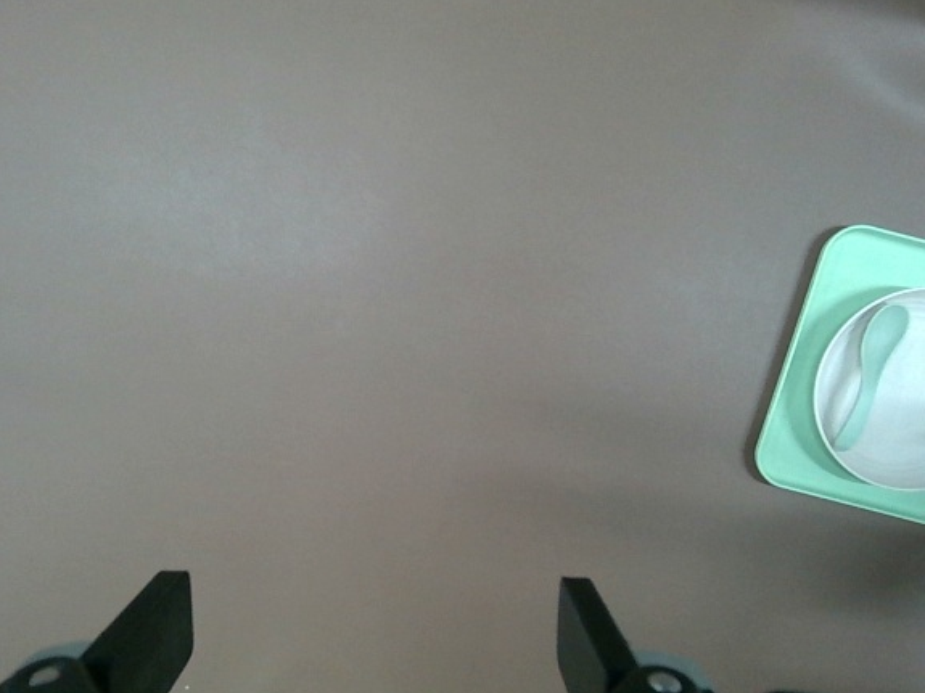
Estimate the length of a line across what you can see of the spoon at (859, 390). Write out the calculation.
True span ≈ 14.5 cm
Endpoints: (834, 448), (896, 306)
Apparent span = √((896 - 834)² + (448 - 306)²) = 155 px
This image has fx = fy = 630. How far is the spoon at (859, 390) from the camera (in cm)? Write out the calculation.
Depth = focal length · true span / apparent span = 630 · 14.5 / 155 = 58.9 cm
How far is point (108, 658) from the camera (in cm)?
11.6
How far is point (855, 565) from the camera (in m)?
0.635
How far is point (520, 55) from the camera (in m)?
0.589
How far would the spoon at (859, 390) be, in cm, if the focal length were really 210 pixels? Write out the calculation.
Depth = focal length · true span / apparent span = 210 · 14.5 / 155 = 19.6 cm
